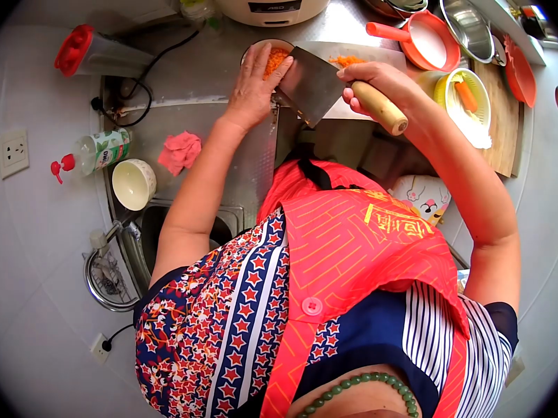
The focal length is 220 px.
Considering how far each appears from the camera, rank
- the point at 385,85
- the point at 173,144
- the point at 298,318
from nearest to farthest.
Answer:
the point at 298,318
the point at 385,85
the point at 173,144

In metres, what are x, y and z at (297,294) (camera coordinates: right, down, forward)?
(0.015, 0.068, 0.162)

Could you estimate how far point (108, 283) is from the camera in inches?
17.94

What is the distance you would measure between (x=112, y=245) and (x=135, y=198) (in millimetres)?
235

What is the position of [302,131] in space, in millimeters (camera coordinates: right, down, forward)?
(139, -455, 1200)

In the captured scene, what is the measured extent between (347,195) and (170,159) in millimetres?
454

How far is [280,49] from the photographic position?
14.61 inches

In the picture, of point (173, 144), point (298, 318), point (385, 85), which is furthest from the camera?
point (173, 144)

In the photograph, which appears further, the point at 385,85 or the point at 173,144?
the point at 173,144

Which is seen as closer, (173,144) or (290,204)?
(290,204)

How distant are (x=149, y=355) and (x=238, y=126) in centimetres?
33.7

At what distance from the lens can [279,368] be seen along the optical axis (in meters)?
0.118

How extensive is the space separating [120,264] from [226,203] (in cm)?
48.8

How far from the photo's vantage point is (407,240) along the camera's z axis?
20.8 centimetres

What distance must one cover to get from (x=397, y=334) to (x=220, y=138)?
1.158 ft

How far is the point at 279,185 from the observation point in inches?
20.68

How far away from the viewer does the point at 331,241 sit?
20.2 cm

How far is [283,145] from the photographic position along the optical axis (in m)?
1.272

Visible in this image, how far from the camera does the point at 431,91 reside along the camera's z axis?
413 millimetres

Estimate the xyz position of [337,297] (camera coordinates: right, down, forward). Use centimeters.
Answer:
(4.9, 7.4, 16.5)

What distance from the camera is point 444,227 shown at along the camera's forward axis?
0.910m

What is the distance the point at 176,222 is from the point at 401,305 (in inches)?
12.63
